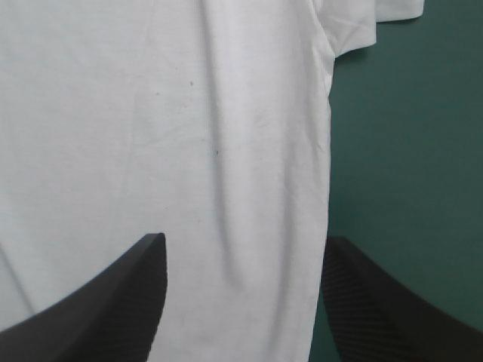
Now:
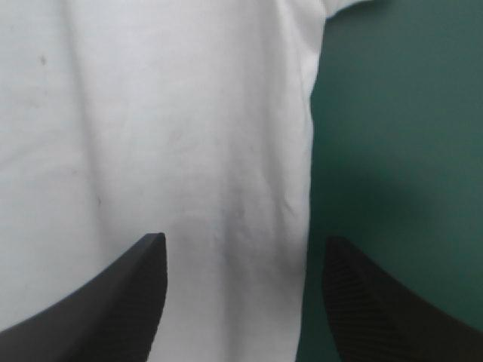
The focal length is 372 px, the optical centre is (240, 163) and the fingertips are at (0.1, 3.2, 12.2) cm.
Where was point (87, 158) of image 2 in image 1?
[210, 132]
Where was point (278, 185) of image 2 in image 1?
[314, 136]
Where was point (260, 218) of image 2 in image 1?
[304, 157]
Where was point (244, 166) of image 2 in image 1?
[295, 131]
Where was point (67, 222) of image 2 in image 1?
[196, 167]
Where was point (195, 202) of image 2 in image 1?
[267, 153]
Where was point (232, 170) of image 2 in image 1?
[288, 135]
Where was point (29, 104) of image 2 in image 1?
[181, 105]
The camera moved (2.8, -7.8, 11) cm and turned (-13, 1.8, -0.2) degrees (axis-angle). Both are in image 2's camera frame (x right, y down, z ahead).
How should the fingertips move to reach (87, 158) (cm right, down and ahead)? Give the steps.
Match in image 1: (210, 132)
Lens distortion: small
Without the rotation = (210, 132) rotated by (13, -1.8, 0.2) degrees = (197, 43)
Disparity in y = 43 - 158 = -115 px
Pixels from centre = 43 - 163 = -120 px
Depth = (focal length * move down - pixels from centre * move ahead) / disparity = (372 * (-7.8) - (-120) * 11) / (-115) = (-2901.6 - (-1320)) / (-115) = -1581.6 / (-115) = 13.8 cm
Right of the camera = (x - centre x) * depth / focal length = (87 - 240) * 13.8 / 372 = -5.7 cm
Down from the camera = (y - centre y) * depth / focal length = (158 - 163) * 13.8 / 372 = -0.2 cm
From the fingertips = (right, down, depth) - fingertips = (-5.7, -0.2, 13.8) - (0.1, 3.2, 12.2) = (-5.8, -3.4, 1.6) cm
Between the fingers? no
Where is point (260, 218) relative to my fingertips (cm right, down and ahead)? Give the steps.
Match in image 1: (304, 157)
Lens distortion: small
Without the rotation = (304, 157) rotated by (13, -1.8, 0.2) degrees = (294, 71)
Disparity in y = 71 - 218 = -147 px
Pixels from centre = 71 - 163 = -92 px
Depth = (focal length * move down - pixels from centre * move ahead) / disparity = (372 * (-7.8) - (-92) * 11) / (-147) = (-2901.6 - (-1012)) / (-147) = -1889.6 / (-147) = 12.9 cm
Right of the camera = (x - centre x) * depth / focal length = (260 - 240) * 12.9 / 372 = 0.7 cm
Down from the camera = (y - centre y) * depth / focal length = (218 - 163) * 12.9 / 372 = 1.9 cm
From the fingertips = (right, down, depth) - fingertips = (0.7, 1.9, 12.9) - (0.1, 3.2, 12.2) = (0.6, -1.3, 0.7) cm
Between the fingers? maybe
